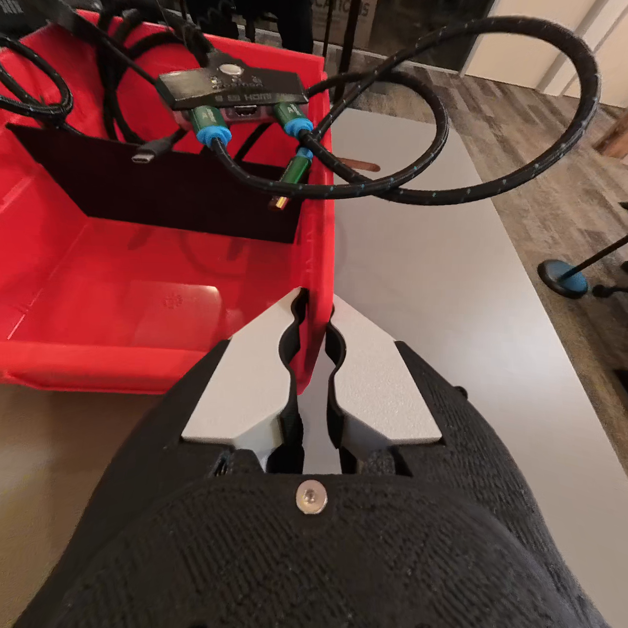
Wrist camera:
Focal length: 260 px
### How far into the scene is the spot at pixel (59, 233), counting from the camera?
20.1cm

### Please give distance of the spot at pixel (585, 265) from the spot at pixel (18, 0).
193.9cm

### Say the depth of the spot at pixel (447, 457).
6.0cm

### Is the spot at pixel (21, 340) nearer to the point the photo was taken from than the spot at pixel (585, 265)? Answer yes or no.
yes

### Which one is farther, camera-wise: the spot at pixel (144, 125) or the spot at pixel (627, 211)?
the spot at pixel (627, 211)

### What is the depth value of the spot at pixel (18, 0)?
26.8cm

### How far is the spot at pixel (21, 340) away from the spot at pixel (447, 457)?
25.3cm

